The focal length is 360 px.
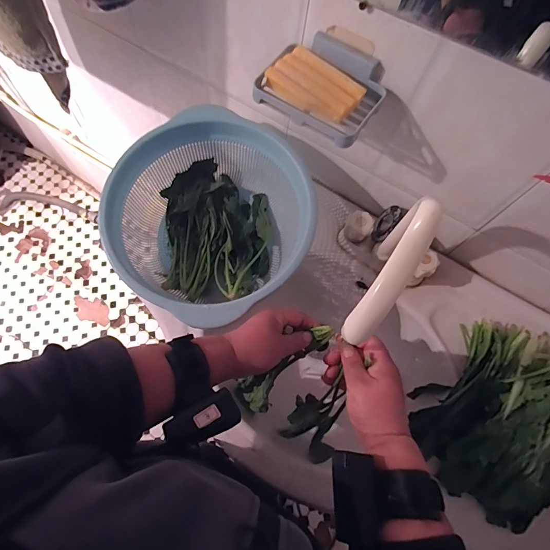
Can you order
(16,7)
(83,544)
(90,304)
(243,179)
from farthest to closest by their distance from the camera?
(90,304) > (243,179) > (16,7) > (83,544)

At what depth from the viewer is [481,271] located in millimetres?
555

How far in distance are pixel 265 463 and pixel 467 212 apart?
424mm

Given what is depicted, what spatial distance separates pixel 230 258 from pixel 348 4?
1.106 ft

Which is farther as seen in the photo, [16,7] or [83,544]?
[16,7]

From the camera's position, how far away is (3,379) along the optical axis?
24.8 centimetres

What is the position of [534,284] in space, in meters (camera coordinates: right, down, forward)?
(0.348, 0.011, 0.528)

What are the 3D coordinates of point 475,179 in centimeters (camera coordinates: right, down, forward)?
(23.2, -11.3, 44.5)

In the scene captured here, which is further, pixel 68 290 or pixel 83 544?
pixel 68 290

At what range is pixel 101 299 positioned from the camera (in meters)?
1.334

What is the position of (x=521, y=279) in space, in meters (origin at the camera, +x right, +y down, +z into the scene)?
(0.335, 0.005, 0.533)

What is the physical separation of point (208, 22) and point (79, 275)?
3.843ft

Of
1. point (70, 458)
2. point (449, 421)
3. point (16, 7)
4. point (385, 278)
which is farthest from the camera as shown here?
point (449, 421)

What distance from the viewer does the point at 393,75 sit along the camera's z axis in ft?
1.293

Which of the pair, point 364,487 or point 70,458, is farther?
point 364,487

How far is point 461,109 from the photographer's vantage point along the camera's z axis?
1.271 ft

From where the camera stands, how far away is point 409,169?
19.03 inches

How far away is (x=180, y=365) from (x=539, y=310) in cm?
51.4

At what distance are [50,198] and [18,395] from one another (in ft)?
4.975

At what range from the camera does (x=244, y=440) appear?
490mm

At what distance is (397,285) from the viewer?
311mm

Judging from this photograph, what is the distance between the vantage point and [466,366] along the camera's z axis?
52.2 cm

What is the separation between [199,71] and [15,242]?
4.200ft
